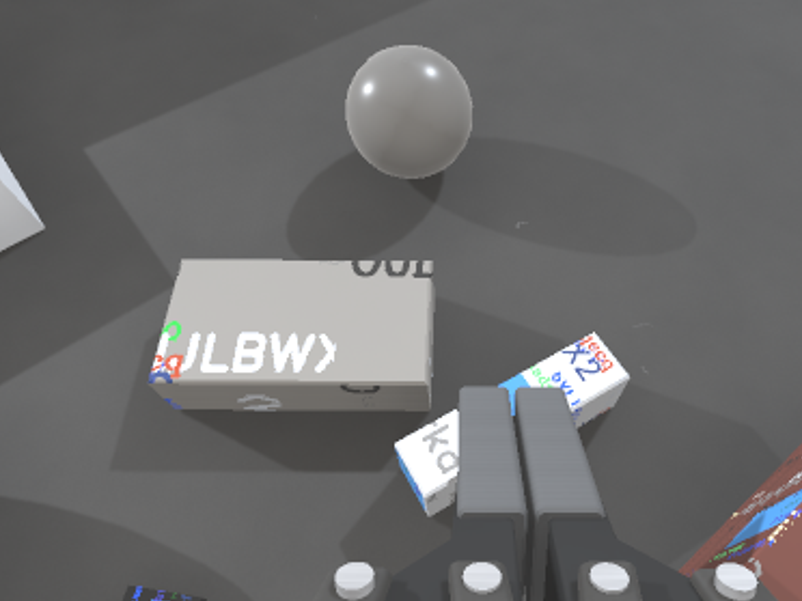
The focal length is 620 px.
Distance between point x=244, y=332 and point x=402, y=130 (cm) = 7.8
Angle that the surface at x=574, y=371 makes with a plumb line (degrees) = 90
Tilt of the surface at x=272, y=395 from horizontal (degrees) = 89
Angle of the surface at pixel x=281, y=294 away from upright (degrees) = 90
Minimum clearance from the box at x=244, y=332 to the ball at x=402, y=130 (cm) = 3.8
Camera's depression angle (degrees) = 58
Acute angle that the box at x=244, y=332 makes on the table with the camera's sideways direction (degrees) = 3
